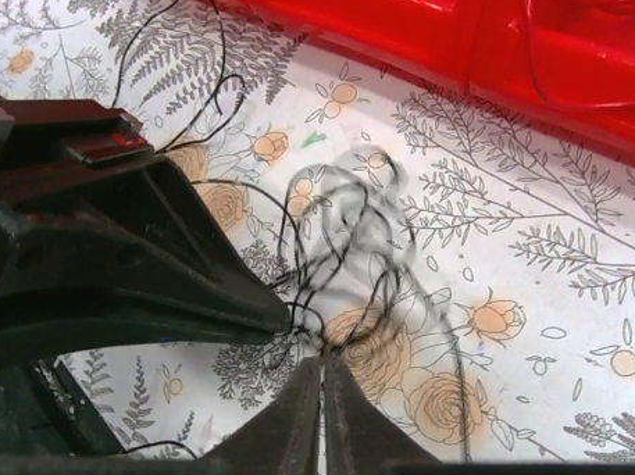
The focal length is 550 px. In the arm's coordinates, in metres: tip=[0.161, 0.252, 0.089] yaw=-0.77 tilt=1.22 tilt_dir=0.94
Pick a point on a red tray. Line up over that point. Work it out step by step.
Red tray: at (442, 20)
Spot straight below the gripper: (393, 406)
Gap right in the image ~ 0.037 m
Gap up in the image ~ 0.135 m
Image right, in the arm's axes = (cos(yaw), sin(yaw)) = (cos(-0.77), sin(-0.77)) = (0.718, -0.696)
Image up, in the arm's axes = (-sin(yaw), cos(yaw)) = (0.696, 0.718)
Move = gap right * image right + gap up * image up = 0.037 * (0.718, -0.696) + 0.135 * (0.696, 0.718) = (0.121, 0.071) m
Target = tip + move = (0.161, 0.252) + (0.121, 0.071) = (0.282, 0.323) m
Length of the move = sqrt(0.121**2 + 0.071**2) = 0.140 m
Lined up already (within 0.02 m)? 0.140 >= 0.02, so no
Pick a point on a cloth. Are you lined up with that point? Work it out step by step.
Cloth: at (599, 284)
Spot straight below the gripper: (393, 406)
Gap right in the image ~ 0.080 m
Gap up in the image ~ 0.041 m
Image right, in the arm's axes = (cos(yaw), sin(yaw)) = (cos(-0.77), sin(-0.77)) = (0.718, -0.696)
Image up, in the arm's axes = (-sin(yaw), cos(yaw)) = (0.696, 0.718)
Move = gap right * image right + gap up * image up = 0.080 * (0.718, -0.696) + 0.041 * (0.696, 0.718) = (0.086, -0.026) m
Target = tip + move = (0.161, 0.252) + (0.086, -0.026) = (0.247, 0.226) m
Length of the move = sqrt(0.086**2 + (-0.026)**2) = 0.090 m
Lined up (within 0.02 m)? 0.090 >= 0.02, so no
